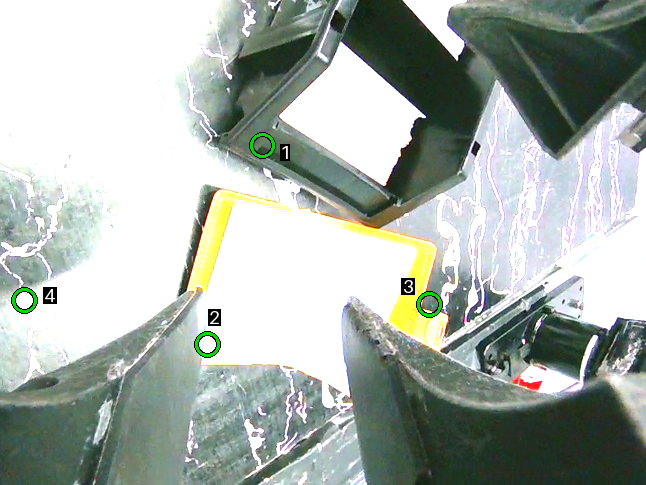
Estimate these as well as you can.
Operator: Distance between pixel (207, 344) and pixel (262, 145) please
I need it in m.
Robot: 0.12
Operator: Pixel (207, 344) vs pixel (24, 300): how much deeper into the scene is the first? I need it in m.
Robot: 0.06
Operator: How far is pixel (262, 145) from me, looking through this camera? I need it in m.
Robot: 0.22
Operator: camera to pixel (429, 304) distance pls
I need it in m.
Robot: 0.39
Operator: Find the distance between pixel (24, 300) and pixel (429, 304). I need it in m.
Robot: 0.30
